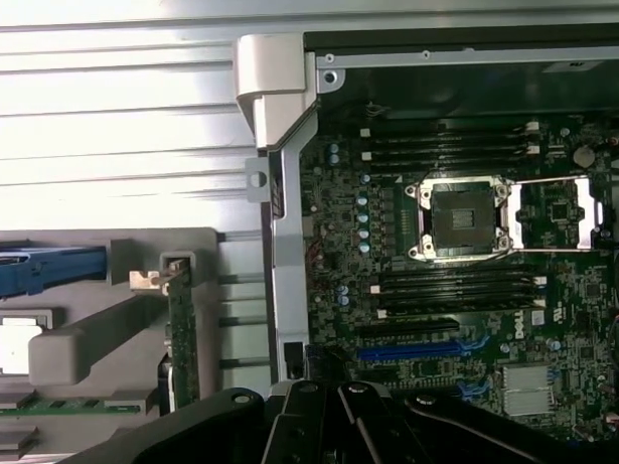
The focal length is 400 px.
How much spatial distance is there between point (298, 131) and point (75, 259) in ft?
0.624

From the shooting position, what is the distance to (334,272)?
13.93 inches

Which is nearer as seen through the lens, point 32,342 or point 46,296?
point 32,342

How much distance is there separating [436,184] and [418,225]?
0.132ft

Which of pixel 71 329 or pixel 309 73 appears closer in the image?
pixel 309 73

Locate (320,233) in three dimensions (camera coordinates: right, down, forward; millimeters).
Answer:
(10, 1, 352)

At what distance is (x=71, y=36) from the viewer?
1.193ft

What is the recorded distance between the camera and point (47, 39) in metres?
0.363

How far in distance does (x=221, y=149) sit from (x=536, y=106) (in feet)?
0.911

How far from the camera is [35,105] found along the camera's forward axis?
0.364 metres

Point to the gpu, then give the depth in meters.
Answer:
[182,327], 0.308 meters

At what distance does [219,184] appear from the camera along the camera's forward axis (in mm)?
369

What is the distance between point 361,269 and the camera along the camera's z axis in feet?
1.164

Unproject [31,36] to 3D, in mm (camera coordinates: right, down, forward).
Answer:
(-257, -181, 363)

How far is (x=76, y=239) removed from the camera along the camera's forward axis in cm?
36.1

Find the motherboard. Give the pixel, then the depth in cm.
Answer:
[439, 293], 35.6 cm

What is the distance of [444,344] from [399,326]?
0.045 m

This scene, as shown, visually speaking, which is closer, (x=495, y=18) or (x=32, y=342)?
(x=32, y=342)

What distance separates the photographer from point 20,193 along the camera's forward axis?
365 mm
